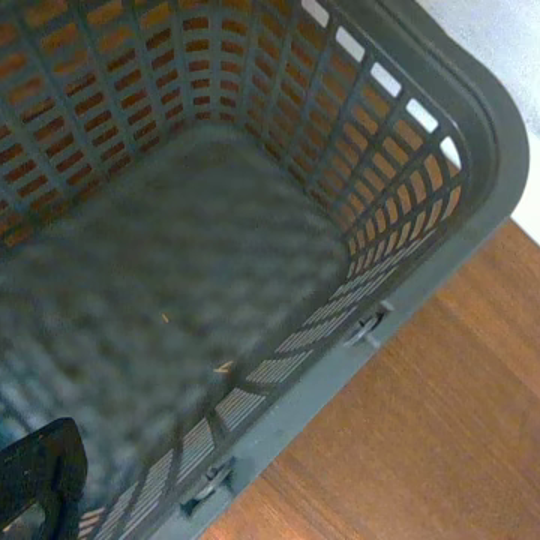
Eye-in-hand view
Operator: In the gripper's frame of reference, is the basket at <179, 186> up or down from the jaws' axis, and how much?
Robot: down by 6.8 cm
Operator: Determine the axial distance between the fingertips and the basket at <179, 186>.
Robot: 40.8 cm
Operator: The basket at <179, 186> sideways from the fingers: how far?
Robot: left by 15.2 cm
